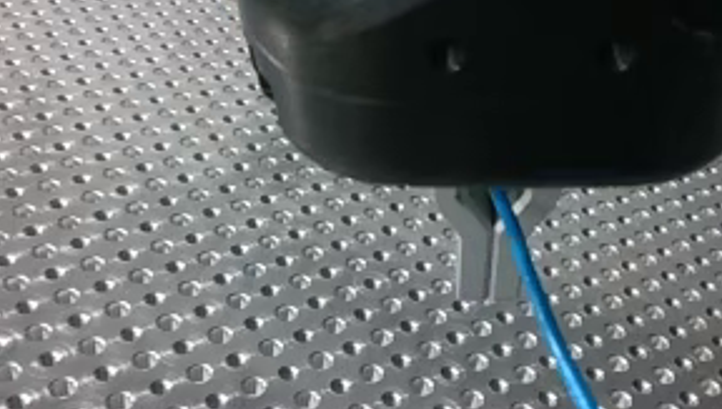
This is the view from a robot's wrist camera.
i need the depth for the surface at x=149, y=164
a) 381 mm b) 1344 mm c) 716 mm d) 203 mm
a)
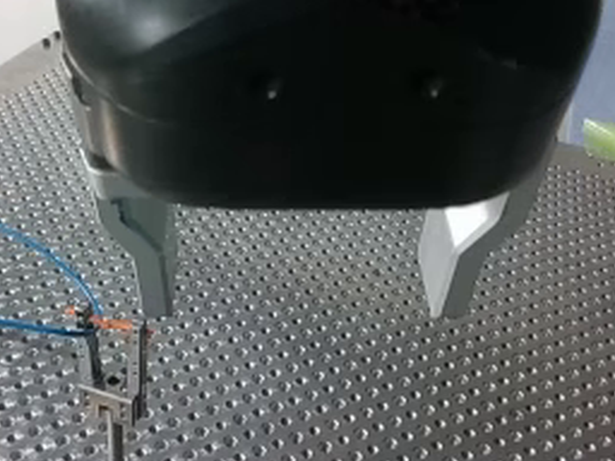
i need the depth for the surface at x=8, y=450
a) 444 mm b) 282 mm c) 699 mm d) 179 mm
a)
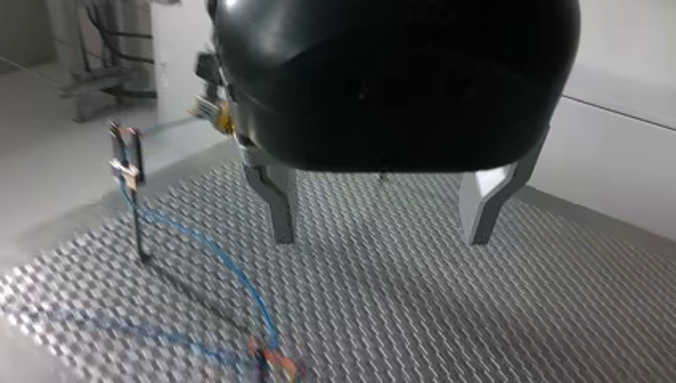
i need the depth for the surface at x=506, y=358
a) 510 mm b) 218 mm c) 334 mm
a)
